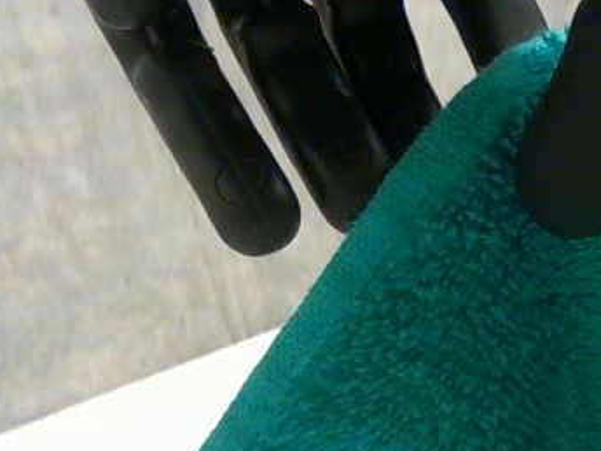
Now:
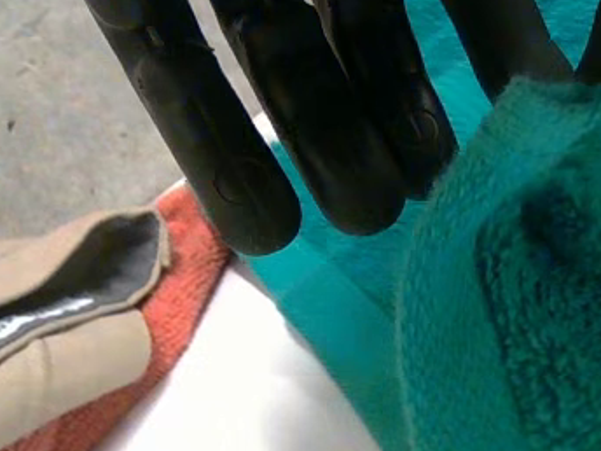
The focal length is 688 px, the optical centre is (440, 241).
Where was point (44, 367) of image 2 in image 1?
out of view
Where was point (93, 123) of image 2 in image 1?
[20, 338]
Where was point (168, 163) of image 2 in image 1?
[72, 389]
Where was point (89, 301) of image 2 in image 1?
out of view
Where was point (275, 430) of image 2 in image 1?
out of view
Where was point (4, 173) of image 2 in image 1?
out of view
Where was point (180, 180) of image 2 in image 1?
[75, 408]
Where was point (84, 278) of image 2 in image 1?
out of view
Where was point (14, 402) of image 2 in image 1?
out of view
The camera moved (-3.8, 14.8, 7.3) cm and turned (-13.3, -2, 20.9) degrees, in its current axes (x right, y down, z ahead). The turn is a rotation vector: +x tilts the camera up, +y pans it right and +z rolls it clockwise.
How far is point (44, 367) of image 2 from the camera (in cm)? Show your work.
Match in image 1: out of view, so can't triangulate
Depth by eye ≈ 18.6 cm
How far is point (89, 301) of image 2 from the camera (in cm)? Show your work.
Match in image 1: out of view, so can't triangulate
Depth by eye ≈ 22.7 cm
